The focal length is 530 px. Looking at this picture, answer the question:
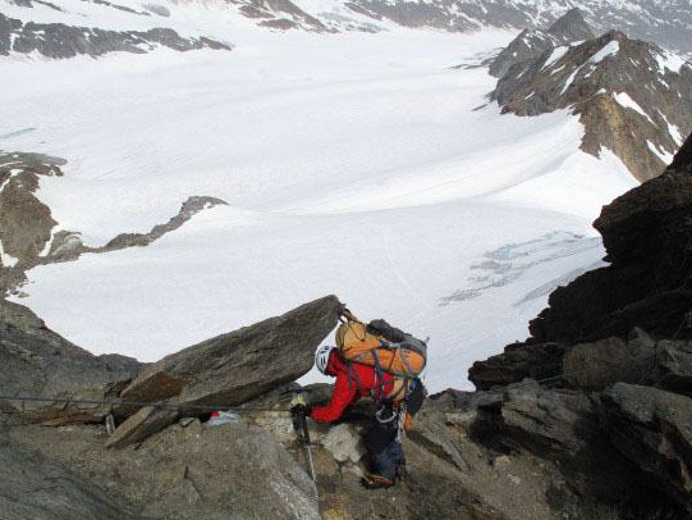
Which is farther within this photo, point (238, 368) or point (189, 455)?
point (238, 368)

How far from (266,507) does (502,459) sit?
72.0 inches

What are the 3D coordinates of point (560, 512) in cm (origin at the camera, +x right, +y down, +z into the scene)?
(148, 174, 360)

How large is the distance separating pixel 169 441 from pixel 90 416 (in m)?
0.64

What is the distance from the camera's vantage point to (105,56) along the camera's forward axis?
66.6 m

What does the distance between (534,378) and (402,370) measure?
9.01ft

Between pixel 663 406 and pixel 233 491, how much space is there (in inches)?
109

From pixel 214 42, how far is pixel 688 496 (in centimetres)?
8487

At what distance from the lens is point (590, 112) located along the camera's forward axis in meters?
29.4

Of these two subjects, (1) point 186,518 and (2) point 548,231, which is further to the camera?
(2) point 548,231

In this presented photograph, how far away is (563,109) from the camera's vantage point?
32312 mm

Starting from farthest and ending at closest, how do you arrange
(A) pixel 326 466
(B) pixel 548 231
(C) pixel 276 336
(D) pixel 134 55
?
1. (D) pixel 134 55
2. (B) pixel 548 231
3. (C) pixel 276 336
4. (A) pixel 326 466

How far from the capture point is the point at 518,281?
12.9 metres

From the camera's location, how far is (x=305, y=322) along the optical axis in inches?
195

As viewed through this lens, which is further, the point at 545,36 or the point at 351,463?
the point at 545,36

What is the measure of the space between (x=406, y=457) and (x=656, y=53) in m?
48.0

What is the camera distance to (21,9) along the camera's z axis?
68912 mm

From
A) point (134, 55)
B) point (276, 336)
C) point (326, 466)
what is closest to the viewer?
point (326, 466)

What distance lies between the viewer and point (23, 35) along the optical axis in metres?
64.3

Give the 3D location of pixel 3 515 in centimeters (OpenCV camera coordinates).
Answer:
(-163, 121, 250)

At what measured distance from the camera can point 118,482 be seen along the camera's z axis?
11.1 feet

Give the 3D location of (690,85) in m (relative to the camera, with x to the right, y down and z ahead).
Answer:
(26.94, -13.64, 41.95)

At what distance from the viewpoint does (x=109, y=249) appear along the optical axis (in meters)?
15.8
